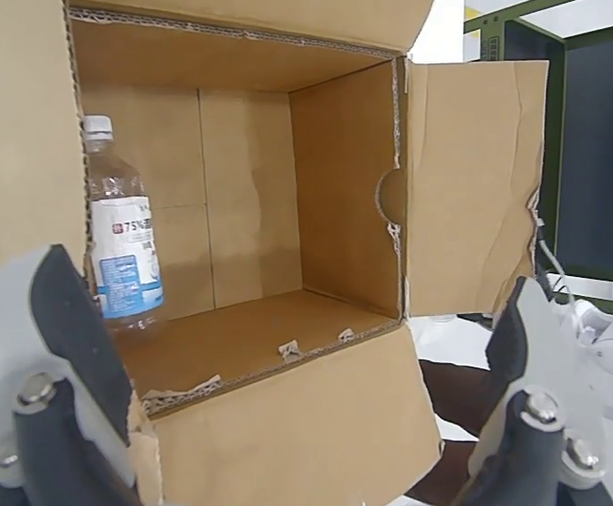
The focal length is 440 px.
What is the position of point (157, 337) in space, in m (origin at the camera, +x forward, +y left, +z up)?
(0.351, 0.123, -0.070)

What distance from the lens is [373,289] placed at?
402 millimetres

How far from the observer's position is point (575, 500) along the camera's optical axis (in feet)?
0.244

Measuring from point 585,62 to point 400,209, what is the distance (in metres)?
1.182

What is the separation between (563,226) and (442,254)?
1098mm

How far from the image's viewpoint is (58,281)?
3.81 inches

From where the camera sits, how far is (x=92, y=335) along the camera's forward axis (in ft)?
0.324

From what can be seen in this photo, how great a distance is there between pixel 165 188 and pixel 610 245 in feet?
3.881

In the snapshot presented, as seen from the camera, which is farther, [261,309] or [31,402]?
[261,309]

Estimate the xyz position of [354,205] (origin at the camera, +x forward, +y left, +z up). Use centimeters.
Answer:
(40.0, -4.5, 4.4)

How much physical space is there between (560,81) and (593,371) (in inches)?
43.91

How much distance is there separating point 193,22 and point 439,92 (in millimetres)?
194

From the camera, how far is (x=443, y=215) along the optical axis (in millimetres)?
366

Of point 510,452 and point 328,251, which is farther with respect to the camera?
point 328,251

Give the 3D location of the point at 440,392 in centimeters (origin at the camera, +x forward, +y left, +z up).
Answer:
(108.7, -34.1, -35.4)

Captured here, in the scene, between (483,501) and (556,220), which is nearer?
(483,501)

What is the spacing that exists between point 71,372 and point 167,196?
0.316 metres

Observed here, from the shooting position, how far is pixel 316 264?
45.7 centimetres

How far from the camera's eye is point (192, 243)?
39.6 centimetres

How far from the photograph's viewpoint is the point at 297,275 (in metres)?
0.476

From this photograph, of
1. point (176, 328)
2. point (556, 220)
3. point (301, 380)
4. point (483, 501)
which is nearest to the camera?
point (483, 501)

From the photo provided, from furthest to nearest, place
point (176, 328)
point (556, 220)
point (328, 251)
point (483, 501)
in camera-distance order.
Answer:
point (556, 220) → point (328, 251) → point (176, 328) → point (483, 501)

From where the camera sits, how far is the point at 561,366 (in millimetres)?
93
